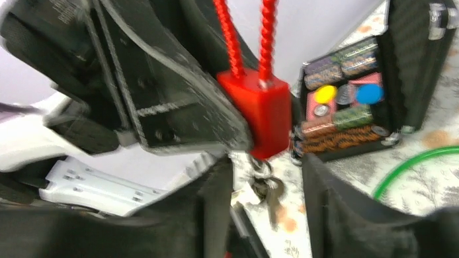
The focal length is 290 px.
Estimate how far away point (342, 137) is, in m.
0.519
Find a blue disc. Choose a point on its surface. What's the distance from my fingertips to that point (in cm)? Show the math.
Where the fingertips would meet: pixel (267, 159), depth ≈ 14.9 cm
Blue disc: pixel (370, 91), depth ≈ 56.2 cm
Ahead = object depth - fingertip depth = 56.2 - 14.9 = 41.3 cm
Right of the fingertips ≈ 20.0 cm
Down from the fingertips ≈ -8.3 cm
Total distance = sqrt(ahead^2 + right^2 + down^2) = sqrt(41.3^2 + 20.0^2 + (-8.3)^2) = 46.6 cm
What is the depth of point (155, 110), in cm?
15.4
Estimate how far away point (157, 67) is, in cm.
14.9
